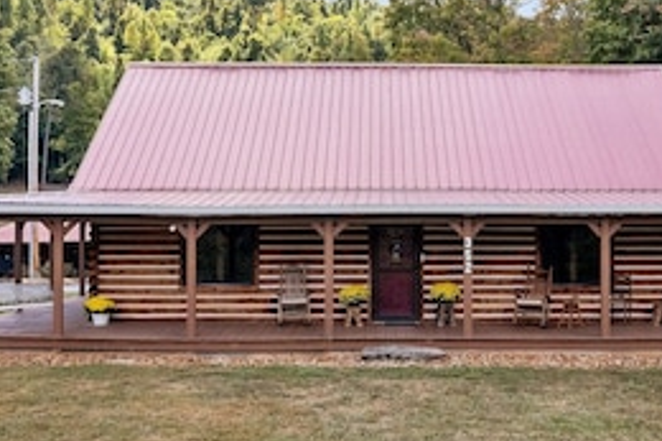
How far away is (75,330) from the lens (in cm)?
1568

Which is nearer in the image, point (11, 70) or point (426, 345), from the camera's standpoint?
point (426, 345)

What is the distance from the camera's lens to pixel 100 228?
16.6 m

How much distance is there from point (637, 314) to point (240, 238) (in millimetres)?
7228

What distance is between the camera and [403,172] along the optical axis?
1725cm

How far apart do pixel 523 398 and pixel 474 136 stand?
784 cm

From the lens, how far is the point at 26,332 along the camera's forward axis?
1552 cm

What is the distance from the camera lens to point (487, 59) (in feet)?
122

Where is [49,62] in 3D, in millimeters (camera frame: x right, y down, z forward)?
(-20905, -11885, 70122)

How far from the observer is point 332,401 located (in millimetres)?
11511

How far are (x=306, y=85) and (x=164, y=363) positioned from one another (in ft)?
26.4

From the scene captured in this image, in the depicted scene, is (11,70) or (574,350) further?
(11,70)

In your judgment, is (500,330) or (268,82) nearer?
(500,330)

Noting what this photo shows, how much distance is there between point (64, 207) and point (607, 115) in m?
10.9

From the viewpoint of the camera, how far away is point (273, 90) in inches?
774

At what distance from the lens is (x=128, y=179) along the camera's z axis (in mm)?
17250

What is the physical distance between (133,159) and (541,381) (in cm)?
907

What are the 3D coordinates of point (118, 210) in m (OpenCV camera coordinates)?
(-3.16, -0.17, 14.09)

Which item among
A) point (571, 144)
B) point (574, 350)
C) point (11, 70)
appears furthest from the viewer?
point (11, 70)

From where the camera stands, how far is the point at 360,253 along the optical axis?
16.4 m

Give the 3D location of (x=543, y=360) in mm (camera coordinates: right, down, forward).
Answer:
(3229, 2113, 13738)

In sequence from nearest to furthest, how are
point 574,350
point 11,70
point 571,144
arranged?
point 574,350 → point 571,144 → point 11,70

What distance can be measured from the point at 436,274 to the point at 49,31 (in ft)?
237
